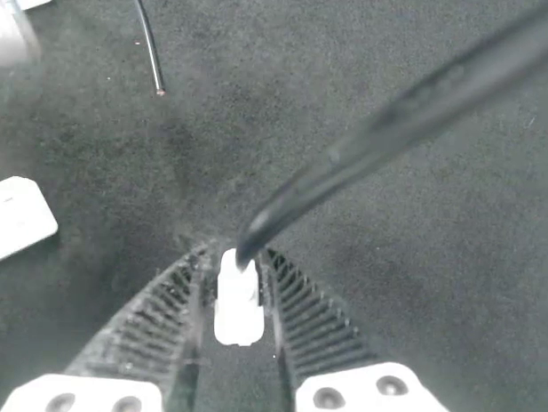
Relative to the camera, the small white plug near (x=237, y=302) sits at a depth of 0.117 metres.
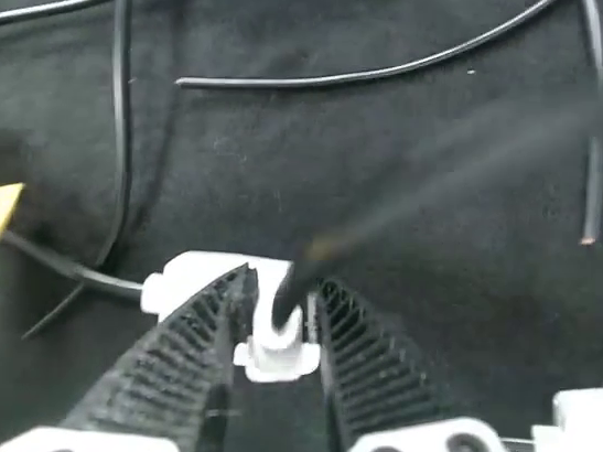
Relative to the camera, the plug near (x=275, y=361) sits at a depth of 0.121 metres.
